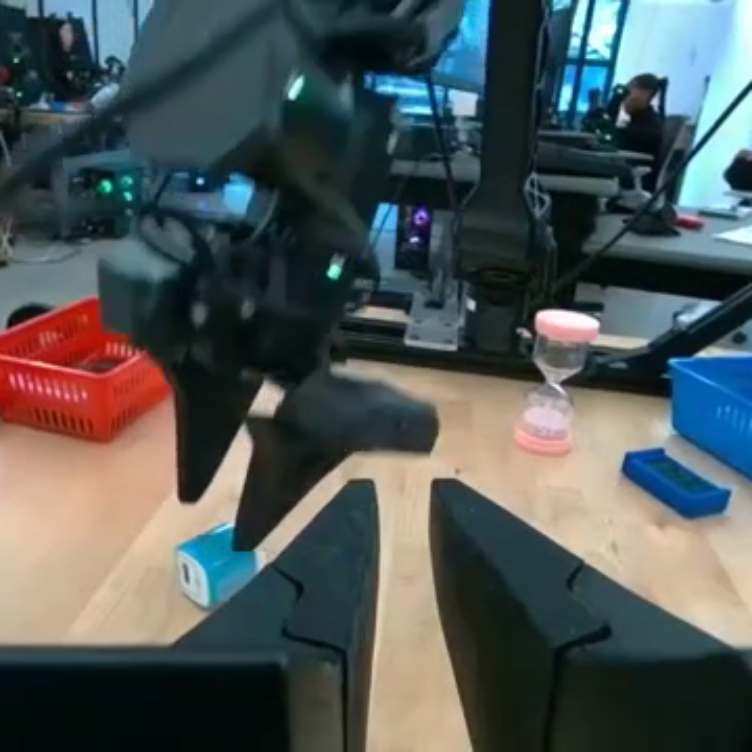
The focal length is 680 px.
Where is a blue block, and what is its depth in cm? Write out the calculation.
Pixel: (209, 562)
Edges: (181, 590), (233, 548)
Size in the image = sqrt((233 - 181)^2 + (590 - 548)^2) = 67 px
Actual size ≈ 3.4 cm
Distance from the camera = focal length * actual size / size in the image = 680 * 3.4 / 67 = 34.5 cm
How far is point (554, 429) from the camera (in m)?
0.492
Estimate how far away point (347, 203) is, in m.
0.279
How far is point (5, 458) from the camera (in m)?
0.437
